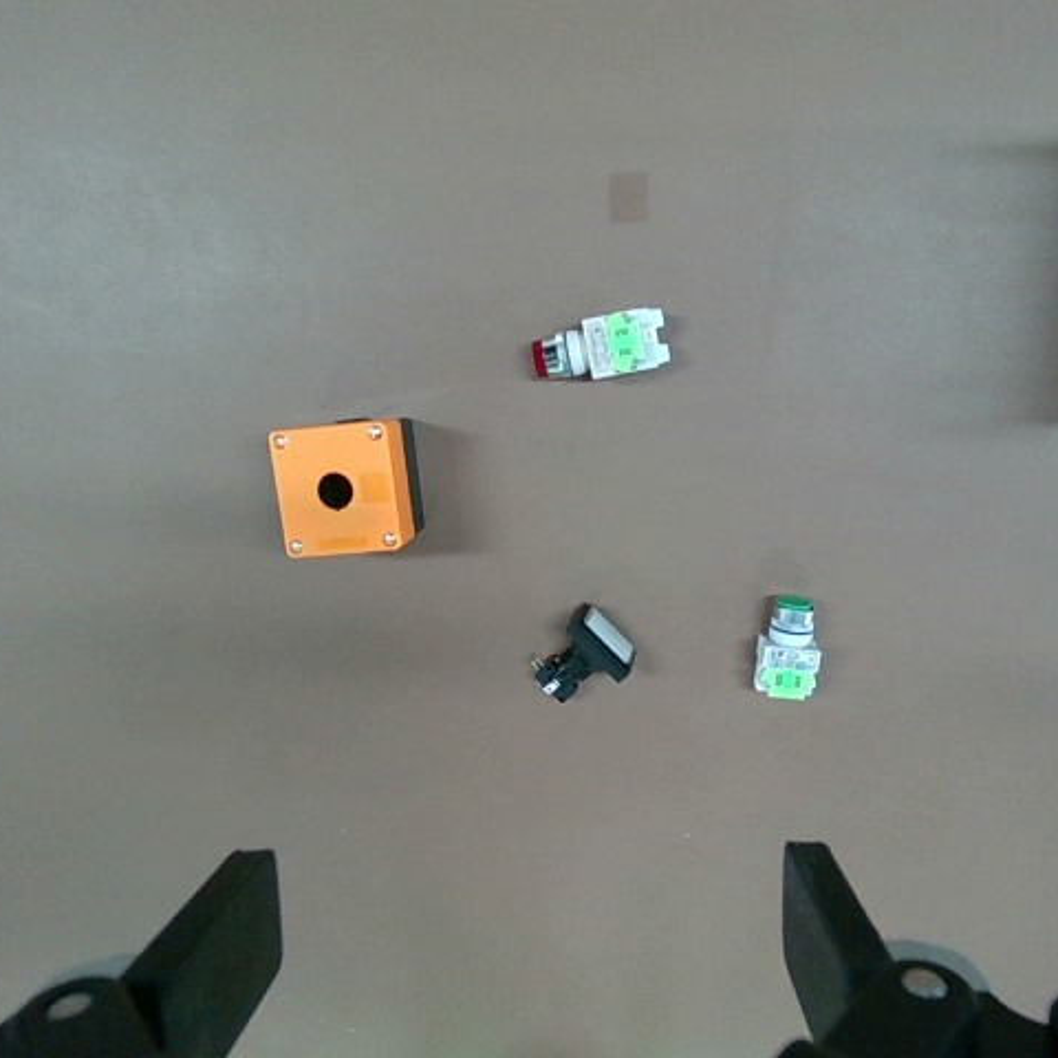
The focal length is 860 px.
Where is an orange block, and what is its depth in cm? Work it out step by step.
Location: (347, 474)
Edge pixels: (339, 425), (354, 552)
Span in pixels = √((354 - 339)² + (552 - 425)²) = 128 px
True span ≈ 7.6 cm
Distance = focal length · true span / span in pixels = 860 · 7.6 / 128 = 51.1 cm
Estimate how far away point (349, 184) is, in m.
0.531
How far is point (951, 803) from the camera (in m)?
0.599
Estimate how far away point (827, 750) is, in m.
0.594
